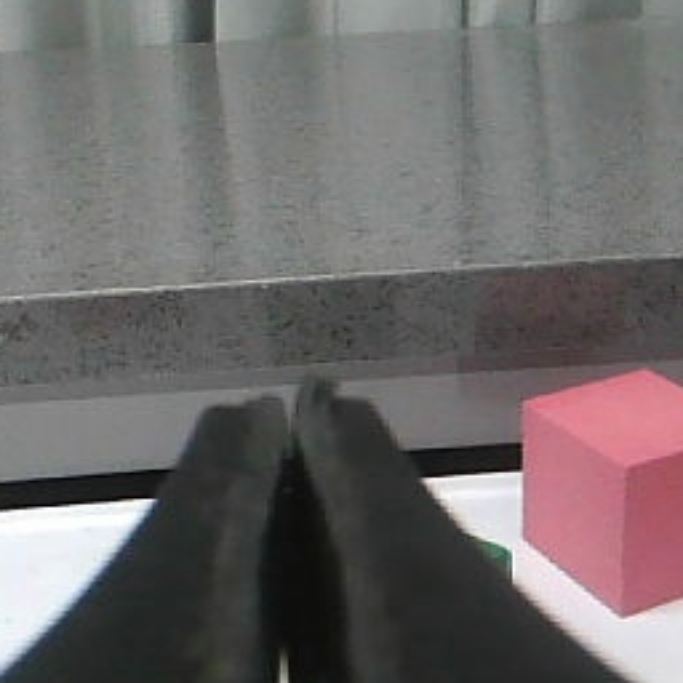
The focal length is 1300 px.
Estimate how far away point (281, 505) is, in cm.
10.8
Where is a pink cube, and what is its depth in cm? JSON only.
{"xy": [636, 468], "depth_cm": 45.4}
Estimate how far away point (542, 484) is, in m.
0.500
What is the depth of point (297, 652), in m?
0.108
